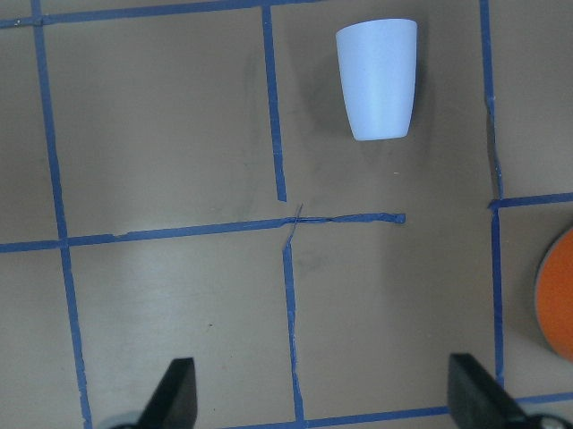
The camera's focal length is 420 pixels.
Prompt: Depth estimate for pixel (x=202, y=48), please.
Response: 448 millimetres

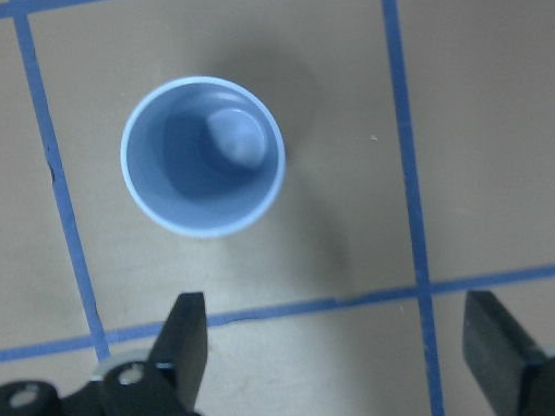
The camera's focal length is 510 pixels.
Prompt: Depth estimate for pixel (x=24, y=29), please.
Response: 332 millimetres

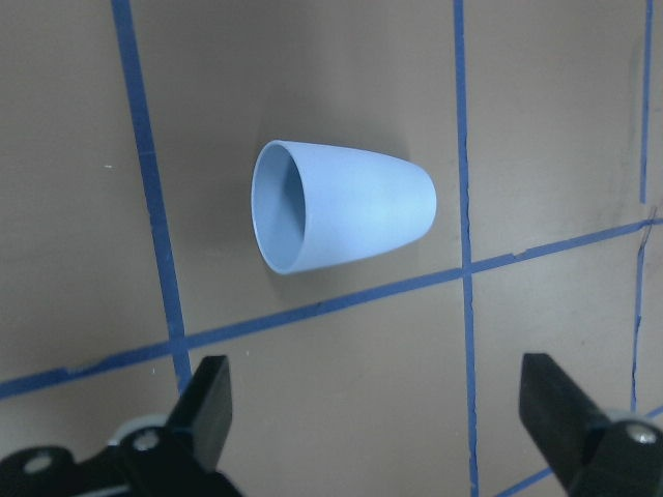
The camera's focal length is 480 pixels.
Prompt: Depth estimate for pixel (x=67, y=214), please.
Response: 272 millimetres

